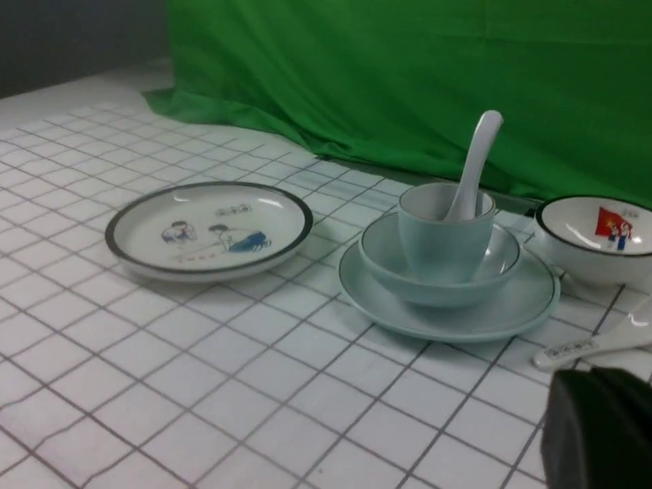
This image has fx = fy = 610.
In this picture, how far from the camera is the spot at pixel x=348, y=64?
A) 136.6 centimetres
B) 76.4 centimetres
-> B
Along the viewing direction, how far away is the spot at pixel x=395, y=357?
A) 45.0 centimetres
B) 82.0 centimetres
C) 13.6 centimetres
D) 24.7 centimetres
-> A
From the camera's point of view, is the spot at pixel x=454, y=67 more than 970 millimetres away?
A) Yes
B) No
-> B
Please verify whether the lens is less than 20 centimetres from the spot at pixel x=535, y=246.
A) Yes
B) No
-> B
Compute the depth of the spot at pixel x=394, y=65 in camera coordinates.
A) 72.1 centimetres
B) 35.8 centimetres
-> A
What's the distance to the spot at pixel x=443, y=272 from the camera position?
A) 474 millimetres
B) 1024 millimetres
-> A
